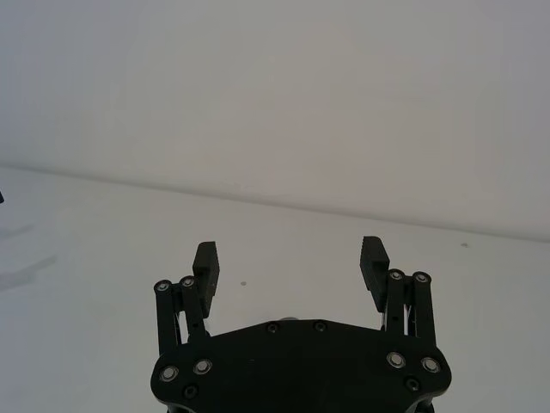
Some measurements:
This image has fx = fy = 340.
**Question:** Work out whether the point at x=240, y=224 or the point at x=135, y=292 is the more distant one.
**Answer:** point at x=240, y=224

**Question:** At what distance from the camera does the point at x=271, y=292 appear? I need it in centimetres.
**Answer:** 35.9

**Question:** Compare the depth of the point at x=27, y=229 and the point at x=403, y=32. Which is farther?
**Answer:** point at x=27, y=229

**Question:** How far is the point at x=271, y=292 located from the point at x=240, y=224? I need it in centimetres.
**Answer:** 13.6

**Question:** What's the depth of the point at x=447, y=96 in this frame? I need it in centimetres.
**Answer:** 36.6

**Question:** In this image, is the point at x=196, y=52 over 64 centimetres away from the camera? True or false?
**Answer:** False.

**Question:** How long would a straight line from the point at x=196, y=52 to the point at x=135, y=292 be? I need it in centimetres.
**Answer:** 29.3

